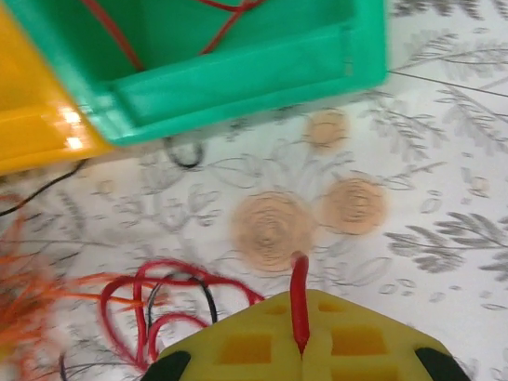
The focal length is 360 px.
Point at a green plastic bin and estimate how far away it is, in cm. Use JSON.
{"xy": [311, 44], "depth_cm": 13.4}
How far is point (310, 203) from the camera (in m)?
0.172
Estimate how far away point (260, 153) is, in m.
0.178
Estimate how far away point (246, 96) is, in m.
0.145
